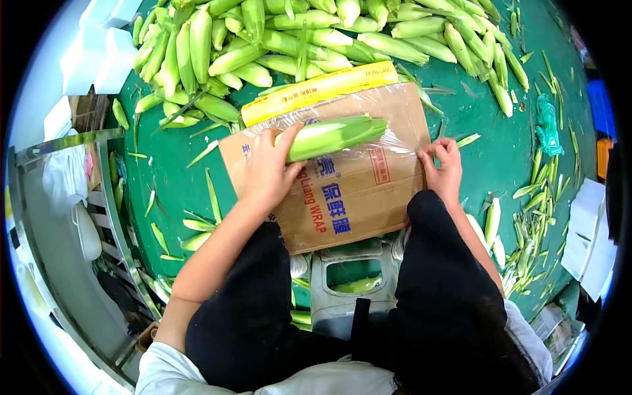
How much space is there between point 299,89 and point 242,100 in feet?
0.725

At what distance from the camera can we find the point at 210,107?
53.0 cm

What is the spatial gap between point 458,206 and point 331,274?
0.524 m

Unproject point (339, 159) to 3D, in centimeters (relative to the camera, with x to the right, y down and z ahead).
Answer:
(5.1, -6.8, 38.5)

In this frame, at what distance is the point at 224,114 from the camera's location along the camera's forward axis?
54.6cm

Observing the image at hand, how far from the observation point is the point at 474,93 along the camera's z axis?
0.468 meters

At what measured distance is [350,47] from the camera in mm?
441

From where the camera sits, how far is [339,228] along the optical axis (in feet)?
1.395

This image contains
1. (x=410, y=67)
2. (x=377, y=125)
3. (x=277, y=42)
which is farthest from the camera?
(x=410, y=67)

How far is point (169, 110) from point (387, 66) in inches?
26.08

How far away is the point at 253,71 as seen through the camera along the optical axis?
1.598 feet

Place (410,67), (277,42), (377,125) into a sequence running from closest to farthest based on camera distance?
(377,125) < (277,42) < (410,67)

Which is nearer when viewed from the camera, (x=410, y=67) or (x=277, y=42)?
(x=277, y=42)

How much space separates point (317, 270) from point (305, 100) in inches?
18.63

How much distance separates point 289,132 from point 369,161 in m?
0.166

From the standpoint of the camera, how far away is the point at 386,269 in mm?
512

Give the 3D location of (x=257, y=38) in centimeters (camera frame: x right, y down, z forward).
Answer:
(-12.6, -35.6, 34.8)

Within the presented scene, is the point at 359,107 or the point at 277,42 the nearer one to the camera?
the point at 359,107

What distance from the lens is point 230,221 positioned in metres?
0.301

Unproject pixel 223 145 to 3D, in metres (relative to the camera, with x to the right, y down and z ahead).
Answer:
(-0.196, -0.106, 0.403)

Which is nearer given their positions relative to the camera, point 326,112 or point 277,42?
point 326,112

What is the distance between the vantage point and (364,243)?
2.103 feet

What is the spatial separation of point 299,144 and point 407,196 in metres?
0.246
